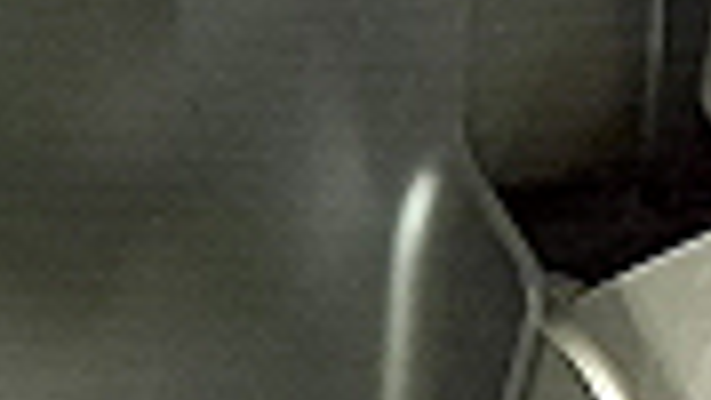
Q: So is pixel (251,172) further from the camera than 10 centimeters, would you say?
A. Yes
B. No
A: A
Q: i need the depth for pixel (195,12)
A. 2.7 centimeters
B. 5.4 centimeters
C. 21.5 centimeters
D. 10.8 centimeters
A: C
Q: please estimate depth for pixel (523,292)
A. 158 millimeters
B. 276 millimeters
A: B
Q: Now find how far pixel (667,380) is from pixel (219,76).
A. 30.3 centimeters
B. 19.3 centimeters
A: B
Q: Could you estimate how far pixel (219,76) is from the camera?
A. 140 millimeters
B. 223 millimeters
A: B
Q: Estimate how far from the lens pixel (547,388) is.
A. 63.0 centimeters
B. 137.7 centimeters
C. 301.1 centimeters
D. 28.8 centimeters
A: D
